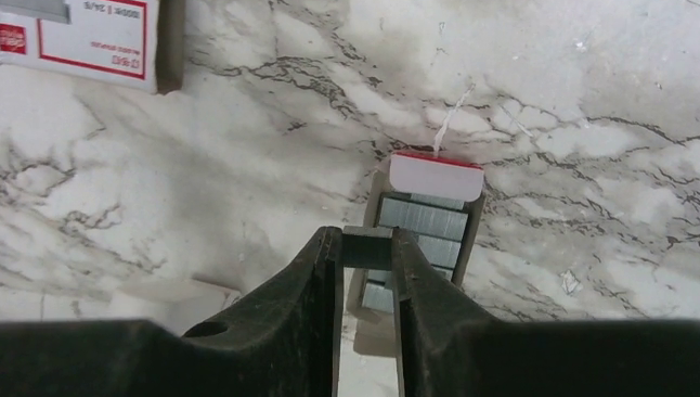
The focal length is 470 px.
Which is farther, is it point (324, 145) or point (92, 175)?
point (92, 175)

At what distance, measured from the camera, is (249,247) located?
0.214 metres

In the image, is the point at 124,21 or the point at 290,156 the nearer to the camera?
the point at 124,21

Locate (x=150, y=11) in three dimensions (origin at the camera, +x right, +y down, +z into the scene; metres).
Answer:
(-0.069, -0.065, 0.164)

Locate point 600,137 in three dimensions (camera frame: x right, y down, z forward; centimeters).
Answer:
(9.4, -2.3, 16.9)

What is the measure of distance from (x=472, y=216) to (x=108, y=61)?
14.8 cm

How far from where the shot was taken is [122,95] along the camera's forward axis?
19.6 cm

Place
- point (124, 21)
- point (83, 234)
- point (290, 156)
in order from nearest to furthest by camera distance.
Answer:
point (124, 21)
point (290, 156)
point (83, 234)

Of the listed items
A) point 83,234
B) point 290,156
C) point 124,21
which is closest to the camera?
point 124,21

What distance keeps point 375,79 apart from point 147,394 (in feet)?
0.504

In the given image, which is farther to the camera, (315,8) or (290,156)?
(290,156)

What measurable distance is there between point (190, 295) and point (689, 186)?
0.691 feet

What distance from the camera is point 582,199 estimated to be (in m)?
0.179

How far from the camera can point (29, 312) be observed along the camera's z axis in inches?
9.89

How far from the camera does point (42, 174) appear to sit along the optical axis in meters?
0.218

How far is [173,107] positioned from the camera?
194 mm

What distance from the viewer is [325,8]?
16.9 cm

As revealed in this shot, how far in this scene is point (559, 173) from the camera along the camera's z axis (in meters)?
0.177

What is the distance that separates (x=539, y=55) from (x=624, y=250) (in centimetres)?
8.7

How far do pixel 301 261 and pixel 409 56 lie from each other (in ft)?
0.310

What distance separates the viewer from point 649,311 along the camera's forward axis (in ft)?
0.631

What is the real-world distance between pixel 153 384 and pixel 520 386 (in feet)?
0.087

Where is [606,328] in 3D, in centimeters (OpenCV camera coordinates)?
(1.8, 0.9, 3.3)
